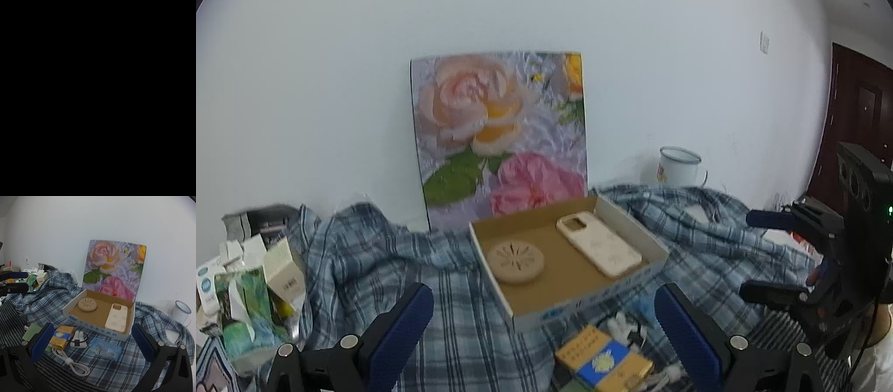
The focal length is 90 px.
Distance of the blue packet at (x=106, y=348) from the lens? Reply in plain English.
Looking through the camera, the blue packet at (x=106, y=348) is about 21 centimetres away.
distance from pixel (x=101, y=296) to the blue packet at (x=106, y=348)? Reply in plain English.
The 3D distance between pixel (x=101, y=296) and the blue packet at (x=106, y=348) comes to 26 centimetres.
Report the point-to-point distance between pixel (x=109, y=322) and pixel (x=62, y=336). Reply in plain English.
The vector from pixel (x=109, y=322) to pixel (x=62, y=336) has a length of 17 centimetres.
What's the range from the camera to pixel (x=109, y=322)? Reply in plain English.
The estimated depth of pixel (x=109, y=322) from the camera is 32 centimetres.
How far does pixel (x=47, y=225) lie from the point of view of this shot? Reply in plain English.
Pixel (x=47, y=225) is at a depth of 52 centimetres.
Could you estimate how far pixel (x=101, y=296) is from the camera? Reply in plain English.
The photo places pixel (x=101, y=296) at a depth of 43 centimetres.
How far does the camera sit from pixel (x=93, y=333)? Reply in plain English.
The range from the camera to pixel (x=93, y=333) is 28 centimetres.
I want to know how far pixel (x=62, y=336) is from the camera. Reply in plain English.
The photo places pixel (x=62, y=336) at a depth of 22 centimetres.
